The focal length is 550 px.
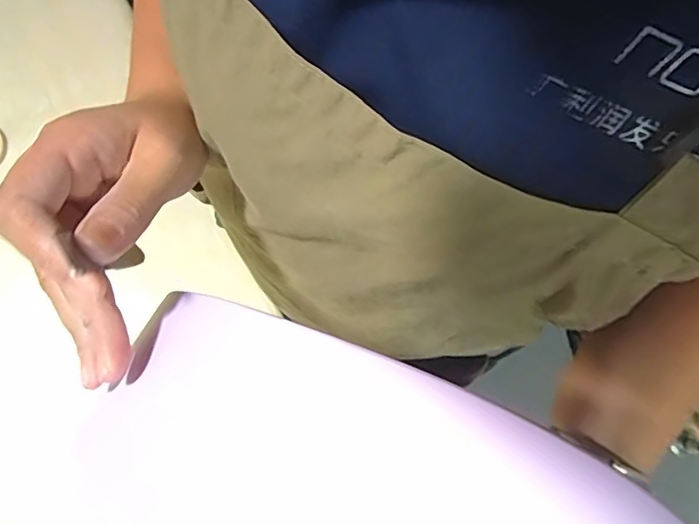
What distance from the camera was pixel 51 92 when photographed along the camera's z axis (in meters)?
0.499

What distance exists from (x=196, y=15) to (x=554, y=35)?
0.120 meters

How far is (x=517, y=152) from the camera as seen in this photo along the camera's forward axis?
0.543 feet

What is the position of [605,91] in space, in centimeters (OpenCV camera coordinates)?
(6.5, -4.5, 15.6)

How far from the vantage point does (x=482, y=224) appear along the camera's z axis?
0.593 feet

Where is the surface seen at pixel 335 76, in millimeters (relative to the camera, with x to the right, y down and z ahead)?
(-5, -59, 174)

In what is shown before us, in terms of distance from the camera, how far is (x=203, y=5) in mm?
187

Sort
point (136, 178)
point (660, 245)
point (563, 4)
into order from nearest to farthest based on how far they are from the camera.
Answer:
1. point (563, 4)
2. point (660, 245)
3. point (136, 178)

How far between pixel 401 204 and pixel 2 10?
0.535 metres

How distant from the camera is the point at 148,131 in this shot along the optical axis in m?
0.203

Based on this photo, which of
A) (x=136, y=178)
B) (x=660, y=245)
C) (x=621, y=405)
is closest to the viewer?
(x=660, y=245)

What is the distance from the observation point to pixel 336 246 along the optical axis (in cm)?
22.8

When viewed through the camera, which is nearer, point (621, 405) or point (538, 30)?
point (538, 30)

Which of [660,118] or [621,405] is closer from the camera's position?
[660,118]

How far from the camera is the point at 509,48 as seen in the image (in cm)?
15.6

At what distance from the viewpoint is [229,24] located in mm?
185

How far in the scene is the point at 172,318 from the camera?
20.5 centimetres

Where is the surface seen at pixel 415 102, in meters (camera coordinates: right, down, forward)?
(0.019, -0.048, 0.169)

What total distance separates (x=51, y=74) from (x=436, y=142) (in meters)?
0.488

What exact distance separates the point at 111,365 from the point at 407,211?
0.112 metres

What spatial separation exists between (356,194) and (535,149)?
58 millimetres

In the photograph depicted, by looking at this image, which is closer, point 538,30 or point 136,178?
point 538,30

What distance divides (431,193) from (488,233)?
0.072ft
